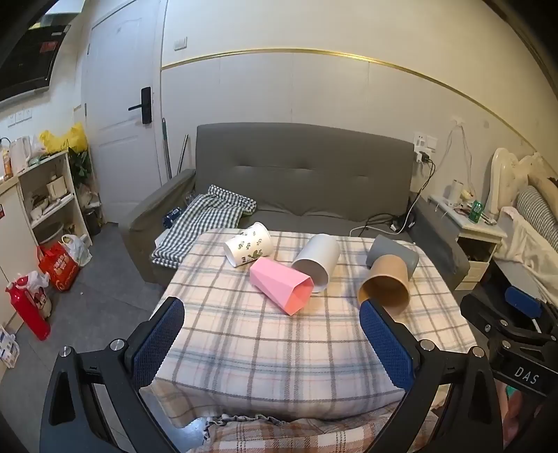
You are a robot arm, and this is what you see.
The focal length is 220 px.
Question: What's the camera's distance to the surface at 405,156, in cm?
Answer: About 87.9 centimetres

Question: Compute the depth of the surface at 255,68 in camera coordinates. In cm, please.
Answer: About 86.2 centimetres

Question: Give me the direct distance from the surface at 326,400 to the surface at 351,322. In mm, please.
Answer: About 138 millimetres

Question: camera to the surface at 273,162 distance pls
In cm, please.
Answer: About 101.1 centimetres

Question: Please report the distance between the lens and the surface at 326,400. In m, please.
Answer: About 0.203 metres

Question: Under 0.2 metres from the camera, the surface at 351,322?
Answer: No

